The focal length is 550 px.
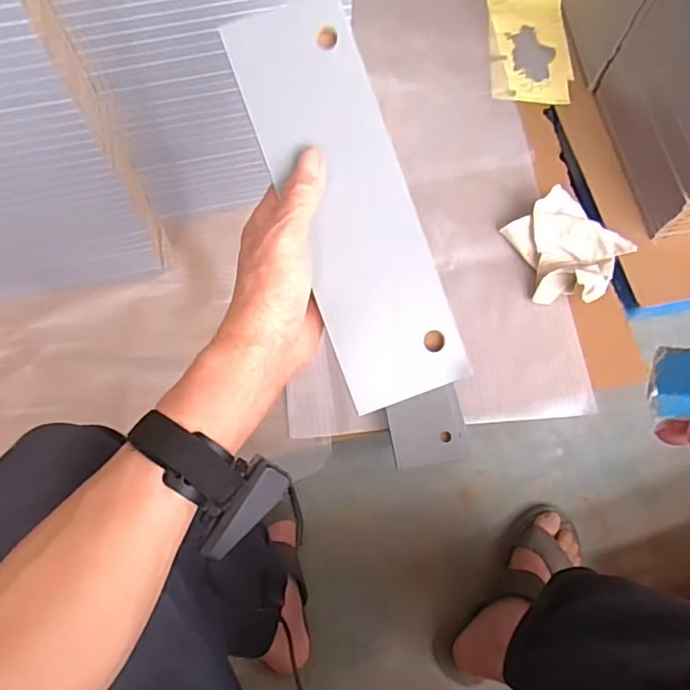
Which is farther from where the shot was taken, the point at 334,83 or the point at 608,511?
the point at 608,511

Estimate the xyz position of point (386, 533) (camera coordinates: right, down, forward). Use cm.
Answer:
(6.1, 27.8, 79.7)

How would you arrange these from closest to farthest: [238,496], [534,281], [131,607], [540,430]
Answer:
1. [131,607]
2. [238,496]
3. [534,281]
4. [540,430]

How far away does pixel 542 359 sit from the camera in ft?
2.352

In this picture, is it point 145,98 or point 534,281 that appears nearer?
point 145,98

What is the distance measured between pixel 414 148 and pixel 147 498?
0.714 meters

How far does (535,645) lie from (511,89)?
0.765 meters

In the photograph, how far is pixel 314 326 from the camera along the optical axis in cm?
36.9

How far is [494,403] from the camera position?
694 mm

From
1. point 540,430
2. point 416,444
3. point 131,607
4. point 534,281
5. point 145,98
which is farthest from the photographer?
point 540,430

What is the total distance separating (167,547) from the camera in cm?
30.1

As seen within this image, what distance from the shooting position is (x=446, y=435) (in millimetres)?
666

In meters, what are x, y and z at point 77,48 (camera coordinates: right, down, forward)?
(-0.242, -0.267, 0.496)

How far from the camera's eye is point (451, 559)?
0.773 meters

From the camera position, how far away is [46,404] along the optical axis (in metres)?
0.678

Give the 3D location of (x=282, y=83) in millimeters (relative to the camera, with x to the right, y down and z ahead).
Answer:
(-41, -169, 361)

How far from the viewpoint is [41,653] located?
0.794ft

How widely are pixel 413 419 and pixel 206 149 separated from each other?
1.325ft

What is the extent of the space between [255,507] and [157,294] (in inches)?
17.97

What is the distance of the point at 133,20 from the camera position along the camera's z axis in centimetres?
50.9

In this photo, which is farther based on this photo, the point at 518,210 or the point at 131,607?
the point at 518,210

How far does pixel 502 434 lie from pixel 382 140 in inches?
22.41

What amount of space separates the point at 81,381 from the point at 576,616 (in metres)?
0.624
